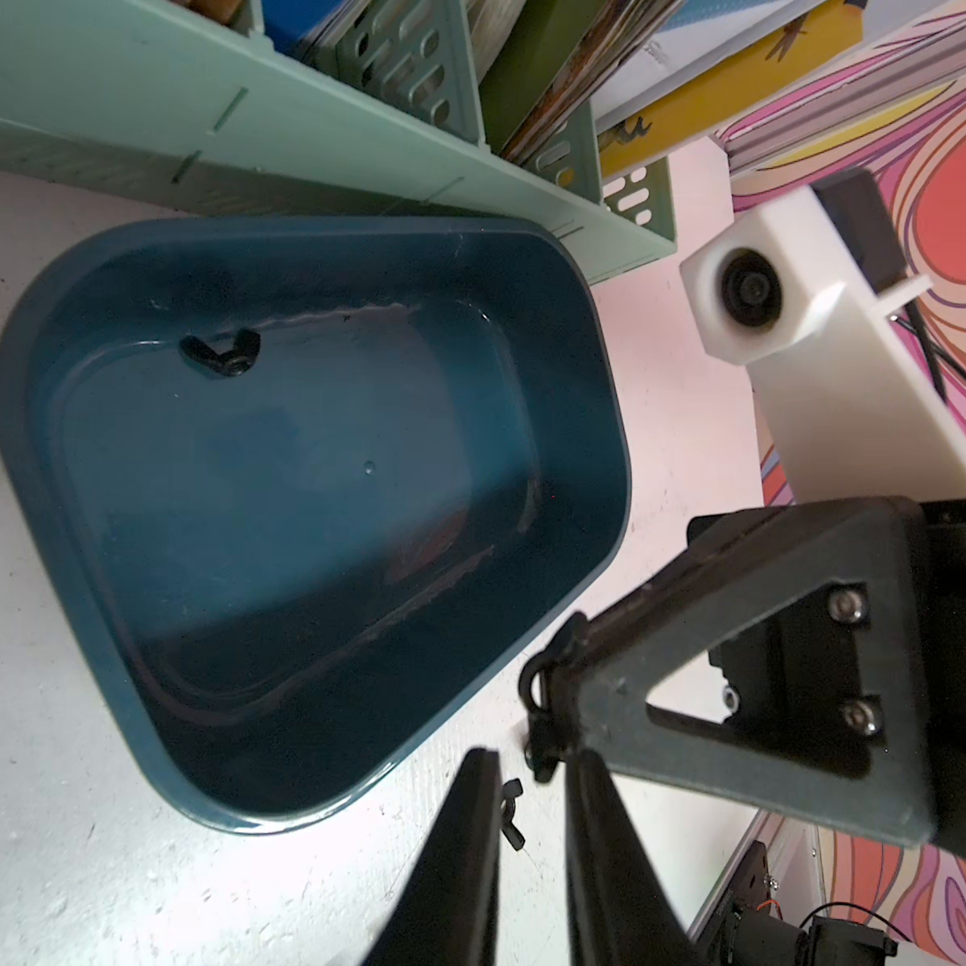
<question>How far into the scene is the dark teal storage box seen at (316, 531), counting from the camera?
A. 8.9 inches B. 4.1 inches</question>
<answer>A.</answer>
<question>Not the length, the width: how wide is the dark teal storage box seen at (316, 531)?
A. 9.1 inches B. 6.3 inches</question>
<answer>B.</answer>
<question>Need to know how long the dark teal storage box seen at (316, 531) is before moving on.
A. 9.4 inches B. 4.8 inches</question>
<answer>A.</answer>
